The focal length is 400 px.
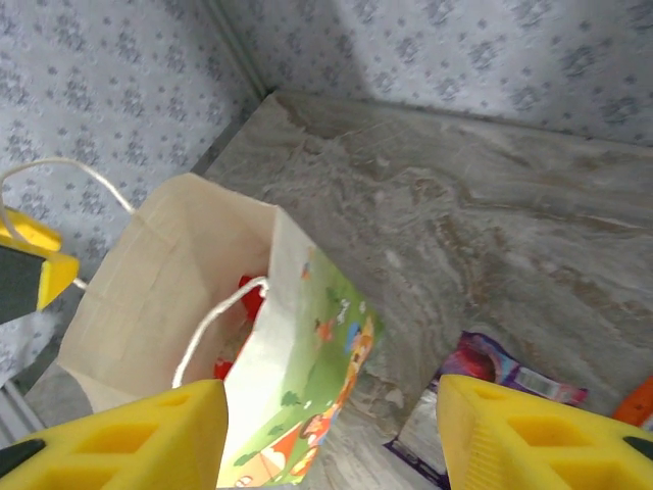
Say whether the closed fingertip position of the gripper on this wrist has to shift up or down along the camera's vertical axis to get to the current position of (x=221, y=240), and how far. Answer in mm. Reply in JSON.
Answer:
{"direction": "up", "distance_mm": 41}

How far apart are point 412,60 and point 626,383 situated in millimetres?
502

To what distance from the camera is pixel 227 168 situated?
0.76 metres

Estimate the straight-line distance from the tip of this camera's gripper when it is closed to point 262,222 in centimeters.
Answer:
27.4

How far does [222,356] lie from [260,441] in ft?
0.54

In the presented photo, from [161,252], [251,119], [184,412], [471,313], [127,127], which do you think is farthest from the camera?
[251,119]

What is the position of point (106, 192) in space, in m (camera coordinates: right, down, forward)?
(-0.390, -0.094, 0.698)

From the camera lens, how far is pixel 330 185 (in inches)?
25.51

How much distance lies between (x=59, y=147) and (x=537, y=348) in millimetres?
723

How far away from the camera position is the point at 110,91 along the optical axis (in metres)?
0.65

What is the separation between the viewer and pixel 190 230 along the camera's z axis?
1.288 feet

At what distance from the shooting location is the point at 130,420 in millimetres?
71

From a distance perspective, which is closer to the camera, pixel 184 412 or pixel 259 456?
pixel 184 412

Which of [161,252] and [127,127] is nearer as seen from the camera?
[161,252]

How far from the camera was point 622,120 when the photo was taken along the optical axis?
1.667ft

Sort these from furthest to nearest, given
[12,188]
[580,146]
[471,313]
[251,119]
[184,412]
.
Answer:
1. [251,119]
2. [12,188]
3. [580,146]
4. [471,313]
5. [184,412]

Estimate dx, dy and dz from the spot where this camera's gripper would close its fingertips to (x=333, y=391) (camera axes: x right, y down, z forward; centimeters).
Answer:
(0.4, 10.3, 28.4)

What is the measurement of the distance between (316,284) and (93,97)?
21.71 inches

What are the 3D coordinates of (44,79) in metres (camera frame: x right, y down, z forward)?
(-0.413, -0.242, 0.575)

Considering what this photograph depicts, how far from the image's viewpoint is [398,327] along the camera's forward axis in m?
0.49

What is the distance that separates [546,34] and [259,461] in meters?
0.56

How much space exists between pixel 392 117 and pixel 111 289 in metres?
0.52

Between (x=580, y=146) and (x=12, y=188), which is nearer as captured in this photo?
(x=580, y=146)

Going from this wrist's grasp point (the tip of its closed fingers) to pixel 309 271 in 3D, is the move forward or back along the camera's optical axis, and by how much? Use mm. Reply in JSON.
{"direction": "forward", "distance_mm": 216}

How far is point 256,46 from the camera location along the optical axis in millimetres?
790

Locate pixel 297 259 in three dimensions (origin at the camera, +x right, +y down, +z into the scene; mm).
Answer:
(-22, 10, 292)

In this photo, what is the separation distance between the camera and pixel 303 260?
0.30 m
